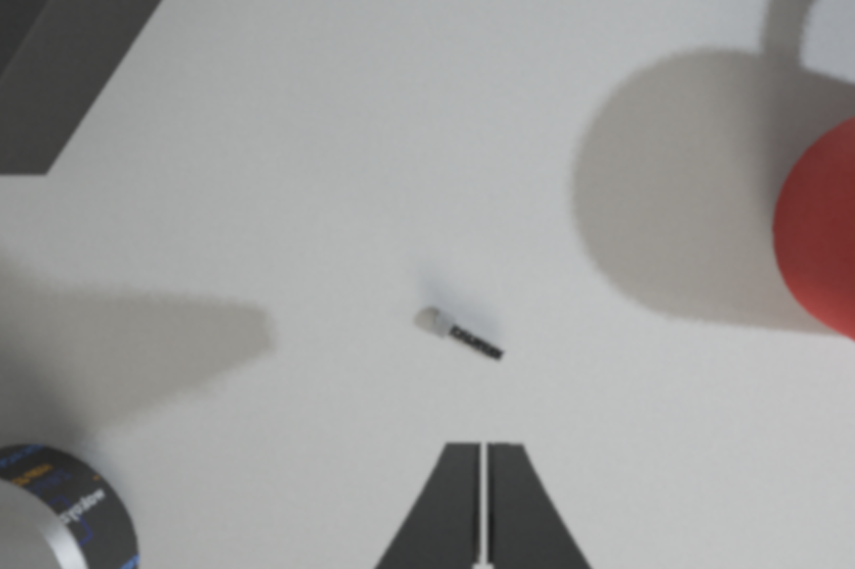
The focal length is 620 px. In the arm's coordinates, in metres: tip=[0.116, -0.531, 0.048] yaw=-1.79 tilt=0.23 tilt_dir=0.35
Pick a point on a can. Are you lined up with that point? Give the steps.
Can: pixel (40, 557)
Spot straight below the gripper: (517, 348)
Error right in the picture ≈ -0.166 m
Error up in the picture ≈ -0.073 m
Picture right, in the arm's axes = (cos(yaw), sin(yaw)) = (cos(-1.79), sin(-1.79)) = (-0.217, -0.976)
Picture up, in the arm's axes = (-sin(yaw), cos(yaw)) = (0.976, -0.217)
Move = error right × picture right + error up × picture up = -0.166 × (-0.217, -0.976) + (-0.073) × (0.976, -0.217) = (-0.035, 0.178) m
Goal = tip + move = (0.116, -0.531) + (-0.035, 0.178) = (0.081, -0.353) m
Length of the move = √((-0.035)² + 0.178²) = 0.181 m
Lined up (within 0.02 m)? 0.181 ≥ 0.02, so no
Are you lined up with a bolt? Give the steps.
Bolt: pixel (447, 328)
Spot straight below the gripper: (517, 348)
Error right in the picture ≈ -0.025 m
Error up in the picture ≈ 0.009 m
Picture right, in the arm's axes = (cos(yaw), sin(yaw)) = (cos(-1.79), sin(-1.79)) = (-0.217, -0.976)
Picture up, in the arm's axes = (-sin(yaw), cos(yaw)) = (0.976, -0.217)
Move = error right × picture right + error up × picture up = -0.025 × (-0.217, -0.976) + 0.009 × (0.976, -0.217) = (0.014, 0.022) m
Goal = tip + move = (0.116, -0.531) + (0.014, 0.022) = (0.130, -0.509) m
Length of the move = √(0.014² + 0.022²) = 0.026 m
Lined up (within 0.02 m)? 0.026 ≥ 0.02, so no
